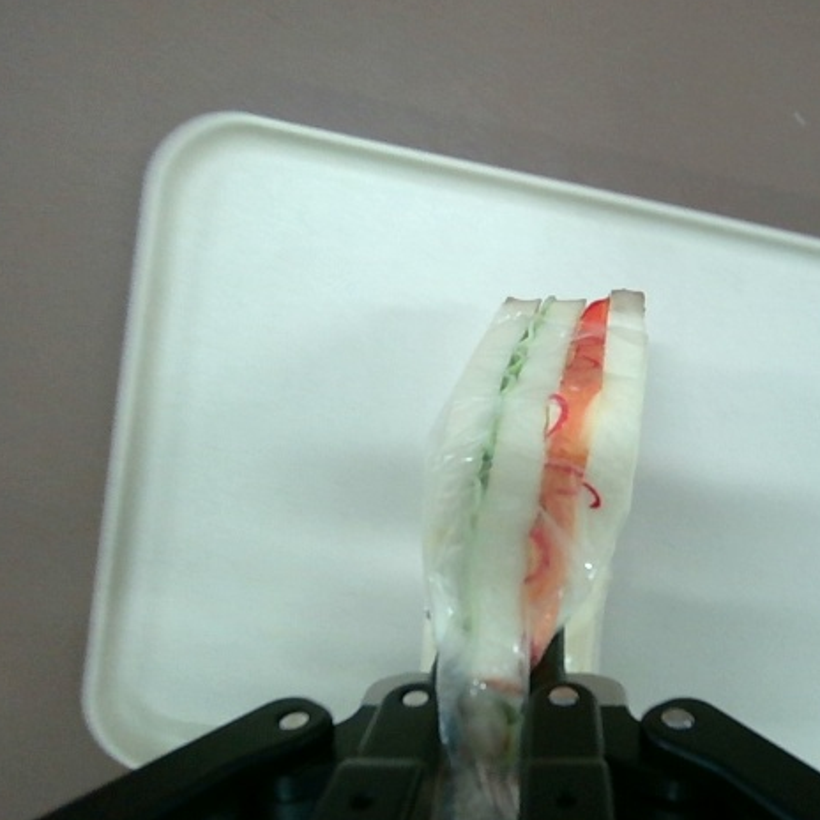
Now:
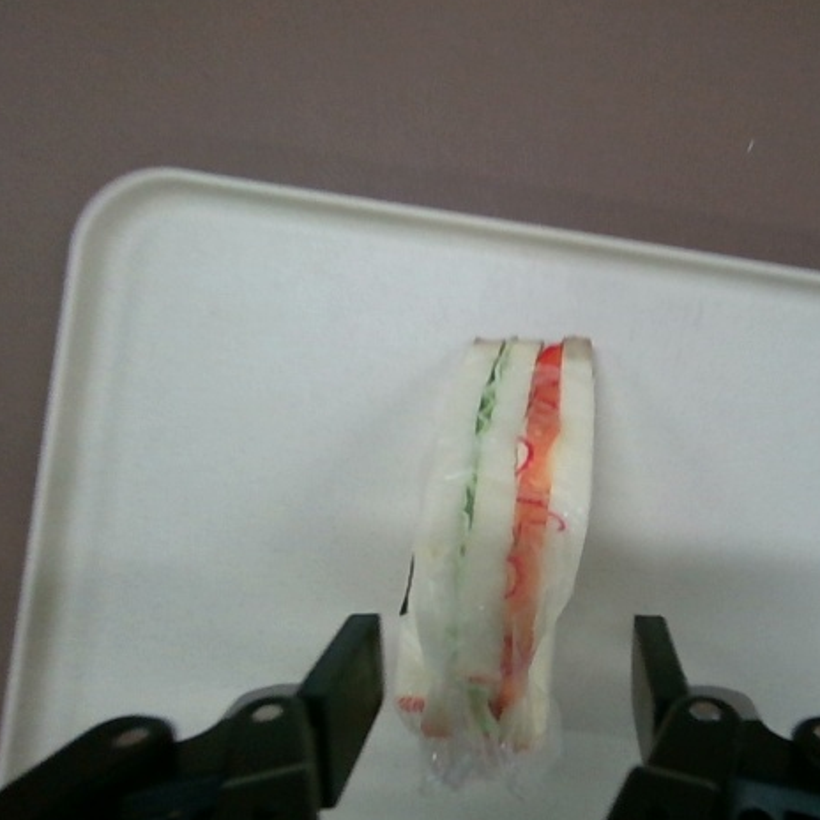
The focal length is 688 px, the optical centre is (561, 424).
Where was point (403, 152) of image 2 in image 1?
[467, 107]
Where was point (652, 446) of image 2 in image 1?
[688, 401]
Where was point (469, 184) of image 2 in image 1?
[529, 143]
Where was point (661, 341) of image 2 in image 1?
[703, 305]
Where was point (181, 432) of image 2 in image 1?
[249, 370]
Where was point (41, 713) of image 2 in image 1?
[124, 620]
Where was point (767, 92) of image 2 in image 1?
[819, 66]
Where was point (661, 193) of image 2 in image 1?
[712, 161]
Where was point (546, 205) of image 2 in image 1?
[603, 168]
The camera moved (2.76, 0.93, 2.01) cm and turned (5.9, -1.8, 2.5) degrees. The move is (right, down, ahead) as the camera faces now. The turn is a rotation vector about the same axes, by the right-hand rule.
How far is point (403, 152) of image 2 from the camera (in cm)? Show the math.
In image 1: (467, 107)
Lens distortion: small
Corrected for the turn = (467, 107) rotated by (-5.9, 1.8, -2.5) degrees = (481, 194)
Shift in x = 481 − 403 = 78 px
Pixels from centre = 481 − 561 = -80 px
Depth = (focal length × move right − pixels from centre × move ahead) ÷ shift = (688 × 2.76 − (-80) × 2.01) ÷ 78 = (1898.88 − (-160.8)) ÷ 78 = 2059.68 ÷ 78 = 26.4 cm
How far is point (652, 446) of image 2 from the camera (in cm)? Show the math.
In image 1: (688, 401)
Lens distortion: small
Corrected for the turn = (688, 401) rotated by (-5.9, 1.8, -2.5) degrees = (711, 466)
Shift in x = 711 − 652 = 59 px
Pixels from centre = 711 − 561 = 150 px
Depth = (focal length × move right − pixels from centre × move ahead) ÷ shift = (688 × 2.76 − 150 × 2.01) ÷ 59 = (1898.88 − 301.5) ÷ 59 = 1597.38 ÷ 59 = 27.1 cm
